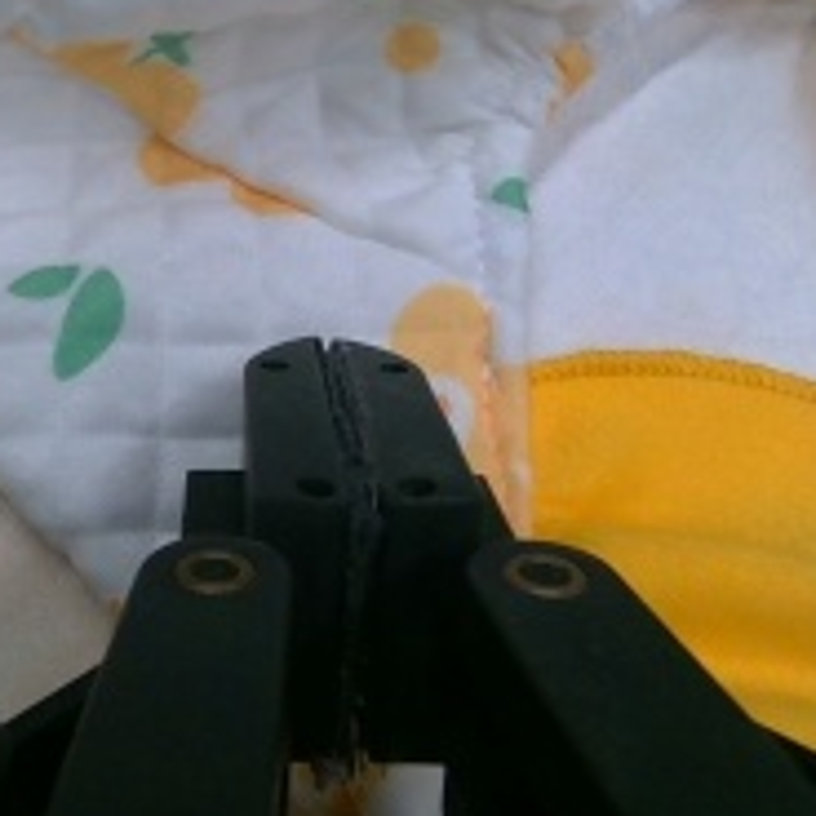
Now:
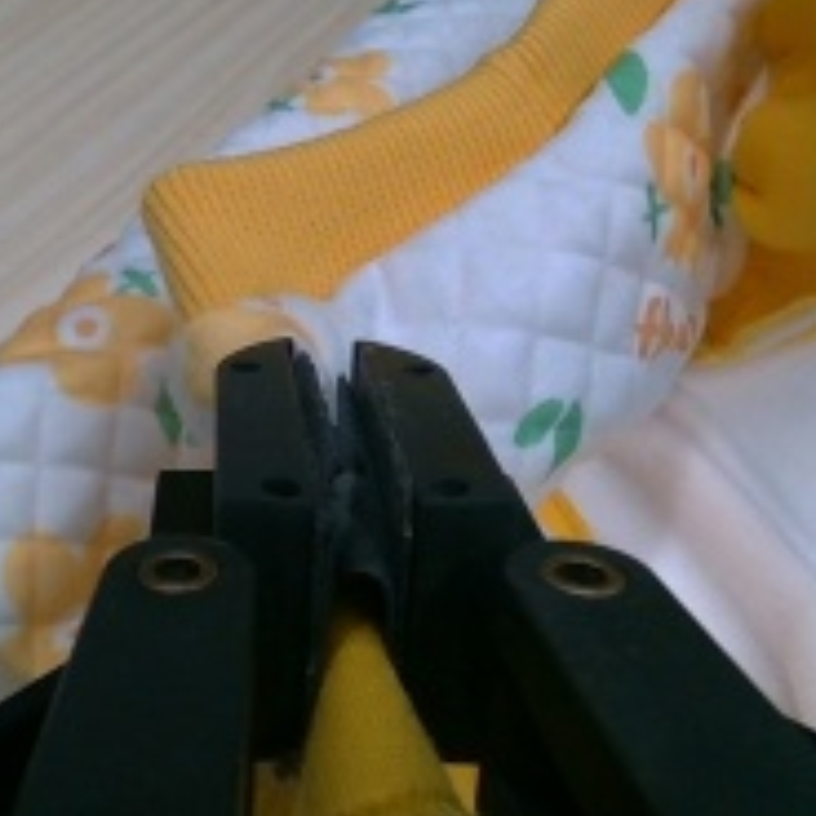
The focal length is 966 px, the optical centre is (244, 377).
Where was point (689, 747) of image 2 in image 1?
on the gripper
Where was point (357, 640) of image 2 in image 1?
moved
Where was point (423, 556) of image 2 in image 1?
on the gripper
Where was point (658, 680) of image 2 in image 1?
on the gripper
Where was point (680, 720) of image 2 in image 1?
on the gripper
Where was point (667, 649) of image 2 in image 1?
on the gripper
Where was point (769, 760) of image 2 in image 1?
on the gripper
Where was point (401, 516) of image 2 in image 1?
on the gripper
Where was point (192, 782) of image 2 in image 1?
on the gripper
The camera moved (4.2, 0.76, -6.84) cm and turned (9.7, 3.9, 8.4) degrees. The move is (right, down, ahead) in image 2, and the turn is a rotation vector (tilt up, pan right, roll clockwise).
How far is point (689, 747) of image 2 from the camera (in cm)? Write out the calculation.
Match in image 1: it moves with the camera, so can't triangulate
Estimated depth ≈ 5.5 cm
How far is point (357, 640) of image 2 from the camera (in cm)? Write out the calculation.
Match in image 1: it moved, so can't triangulate
Estimated depth ≈ 8.2 cm
